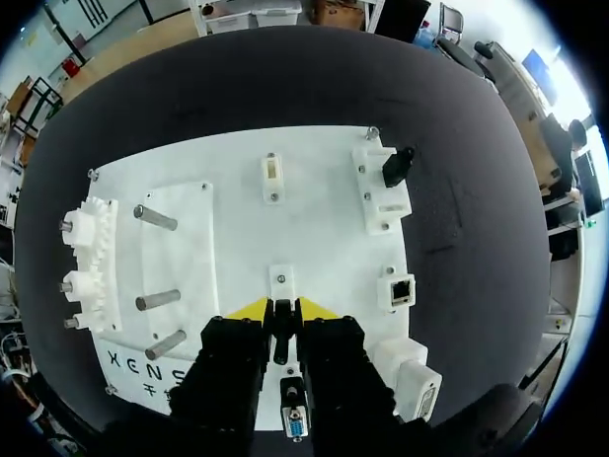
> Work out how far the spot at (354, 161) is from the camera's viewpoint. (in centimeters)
15.1 cm
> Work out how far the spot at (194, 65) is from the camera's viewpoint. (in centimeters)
17.0 cm
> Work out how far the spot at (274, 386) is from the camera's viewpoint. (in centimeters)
12.2 cm
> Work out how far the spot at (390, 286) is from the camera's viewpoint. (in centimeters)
12.4 cm
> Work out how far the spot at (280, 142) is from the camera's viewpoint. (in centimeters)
15.2 cm
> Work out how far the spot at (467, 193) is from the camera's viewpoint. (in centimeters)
17.3 cm
